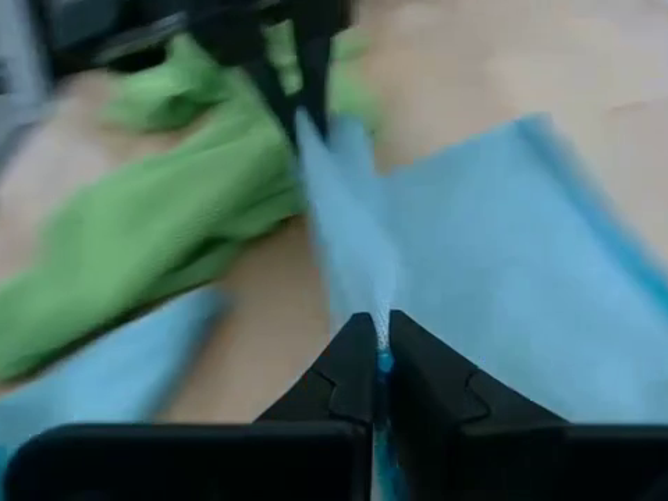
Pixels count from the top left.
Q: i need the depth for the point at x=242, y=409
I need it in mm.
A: approx. 186 mm
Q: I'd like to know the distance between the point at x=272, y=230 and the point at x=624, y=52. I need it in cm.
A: approx. 27.0 cm
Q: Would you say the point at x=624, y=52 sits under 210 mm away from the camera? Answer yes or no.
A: no
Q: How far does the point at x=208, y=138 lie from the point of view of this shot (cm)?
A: approx. 32.3 cm
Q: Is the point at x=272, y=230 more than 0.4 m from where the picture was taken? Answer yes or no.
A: no
